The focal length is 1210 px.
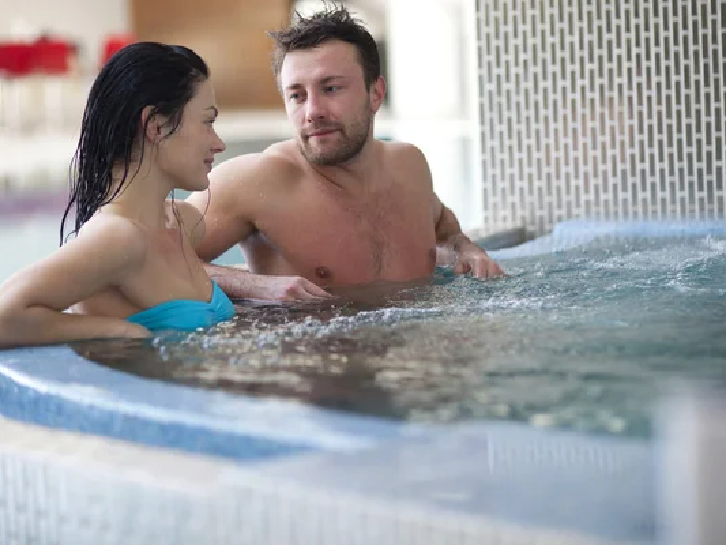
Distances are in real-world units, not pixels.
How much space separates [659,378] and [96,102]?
1.19 metres

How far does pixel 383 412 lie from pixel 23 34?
44.0 feet

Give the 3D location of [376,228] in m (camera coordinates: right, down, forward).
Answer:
(0.04, -0.12, 3.26)

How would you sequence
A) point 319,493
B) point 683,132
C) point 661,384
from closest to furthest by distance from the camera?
point 319,493 → point 661,384 → point 683,132

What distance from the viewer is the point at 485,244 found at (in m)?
4.28

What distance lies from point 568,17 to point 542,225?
30.9 inches

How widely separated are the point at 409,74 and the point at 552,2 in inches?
263

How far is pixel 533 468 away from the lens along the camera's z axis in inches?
56.8

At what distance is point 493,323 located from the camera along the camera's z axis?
247 cm

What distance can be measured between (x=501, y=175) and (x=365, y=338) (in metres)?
2.41

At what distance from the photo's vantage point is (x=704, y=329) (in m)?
2.33

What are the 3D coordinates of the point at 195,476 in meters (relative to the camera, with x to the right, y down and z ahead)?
(-0.20, 0.25, 1.46)

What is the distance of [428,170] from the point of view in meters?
3.51

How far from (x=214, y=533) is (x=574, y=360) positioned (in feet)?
2.74

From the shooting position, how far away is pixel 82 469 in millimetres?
1570

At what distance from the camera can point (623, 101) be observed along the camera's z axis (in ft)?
14.8

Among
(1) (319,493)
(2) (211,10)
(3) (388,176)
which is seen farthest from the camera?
(2) (211,10)

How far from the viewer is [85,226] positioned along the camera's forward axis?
228 cm

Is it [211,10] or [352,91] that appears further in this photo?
[211,10]

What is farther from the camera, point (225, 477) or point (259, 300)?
point (259, 300)

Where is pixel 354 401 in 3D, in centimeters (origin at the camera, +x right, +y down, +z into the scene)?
(-1, 19, 177)

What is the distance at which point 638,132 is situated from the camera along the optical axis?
450 centimetres

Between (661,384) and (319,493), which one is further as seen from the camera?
(661,384)
